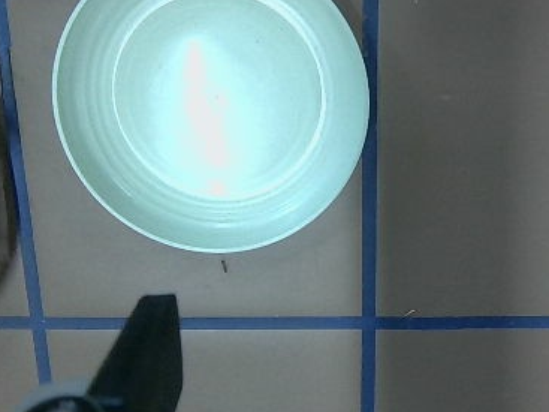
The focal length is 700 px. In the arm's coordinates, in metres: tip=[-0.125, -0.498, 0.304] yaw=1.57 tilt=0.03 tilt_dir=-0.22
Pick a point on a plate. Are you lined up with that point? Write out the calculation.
Plate: pixel (211, 87)
Where the gripper would land: (369, 95)
Gap right in the image ≈ -0.101 m
Gap up in the image ≈ 0.004 m
Image right, in the arm's axes = (cos(yaw), sin(yaw)) = (cos(1.57), sin(1.57)) = (0.001, 1.000)
Image up, in the arm's axes = (-sin(yaw), cos(yaw)) = (-1.000, 0.001)
Move = gap right × image right + gap up × image up = -0.101 × (0.001, 1.000) + 0.004 × (-1.000, 0.001) = (-0.004, -0.101) m
New position = tip + move = (-0.125, -0.498) + (-0.004, -0.101) = (-0.129, -0.599) m
Distance to move = √((-0.004)² + (-0.101)²) = 0.101 m
Lined up (within 0.02 m)? 0.101 ≥ 0.02, so no
